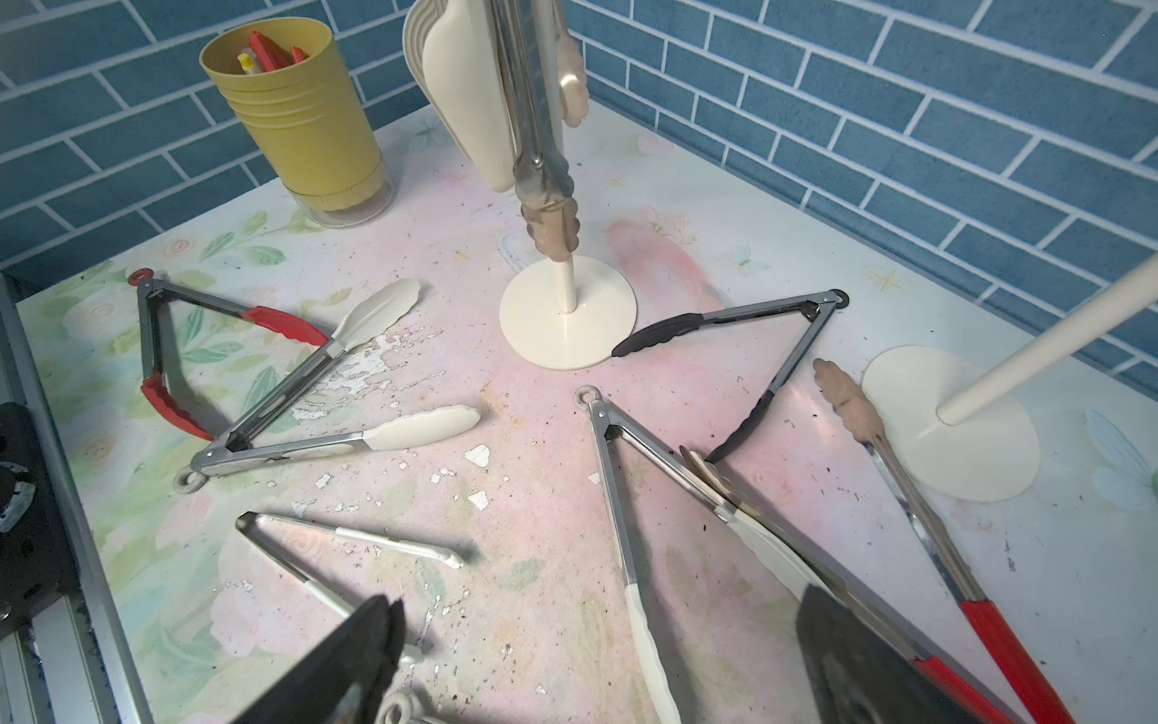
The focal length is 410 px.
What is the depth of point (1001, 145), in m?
0.37
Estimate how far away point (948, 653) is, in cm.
27.7
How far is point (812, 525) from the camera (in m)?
0.32
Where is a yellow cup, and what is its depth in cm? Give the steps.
Location: (295, 107)
Edge pixels: (261, 149), (353, 85)
Apparent size = sqrt((353 - 261)**2 + (149 - 85)**2) = 112 px
True size ~ 10.9 cm
Distance from the camera = focal length * true size / apparent size = 410 * 10.9 / 112 = 39.9 cm
